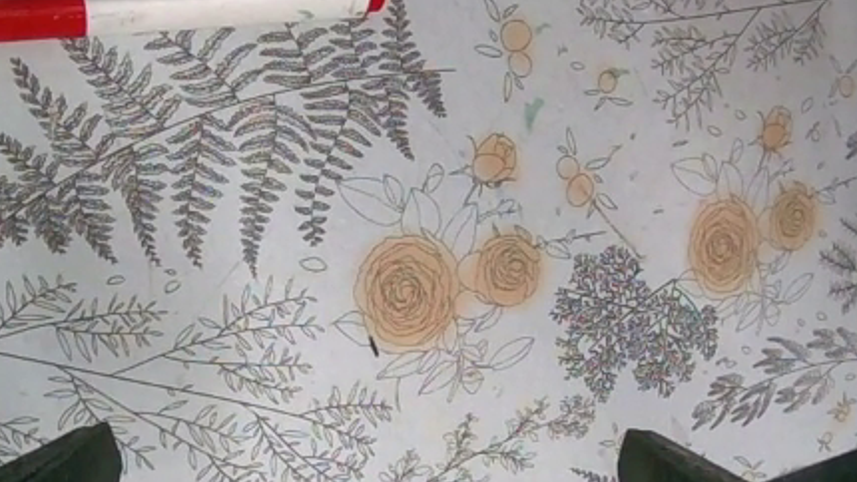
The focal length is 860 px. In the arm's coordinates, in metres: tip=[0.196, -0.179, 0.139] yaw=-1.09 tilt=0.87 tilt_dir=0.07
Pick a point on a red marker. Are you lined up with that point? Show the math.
Red marker: at (70, 12)
Where the gripper would land, going straight down: (188, 363)
Error right in the image ≈ -0.034 m
Error up in the image ≈ 0.099 m
Image right, in the arm's axes = (cos(yaw), sin(yaw)) = (cos(-1.09), sin(-1.09)) = (0.462, -0.887)
Image up, in the arm's axes = (-sin(yaw), cos(yaw)) = (0.887, 0.462)
Move = error right × image right + error up × image up = -0.034 × (0.462, -0.887) + 0.099 × (0.887, 0.462) = (0.072, 0.076) m
Goal = tip + move = (0.196, -0.179) + (0.072, 0.076) = (0.268, -0.103) m
Length of the move = √(0.072² + 0.076²) = 0.105 m
Lined up (within 0.02 m)? 0.105 ≥ 0.02, so no
